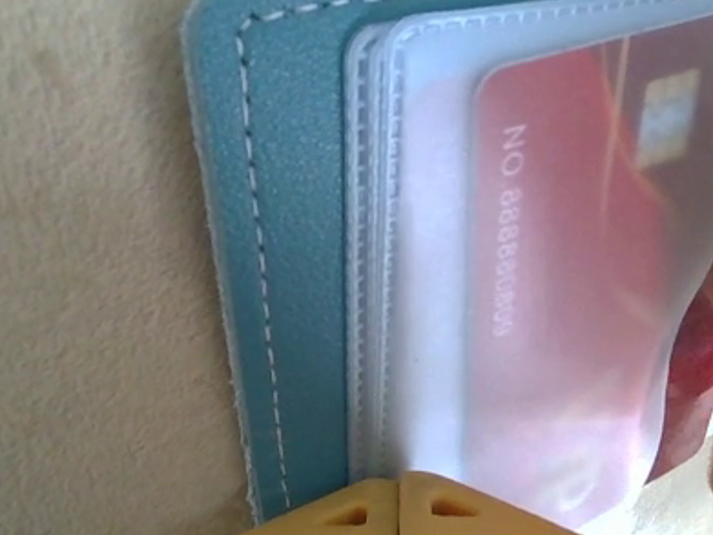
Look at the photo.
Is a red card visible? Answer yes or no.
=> Yes.
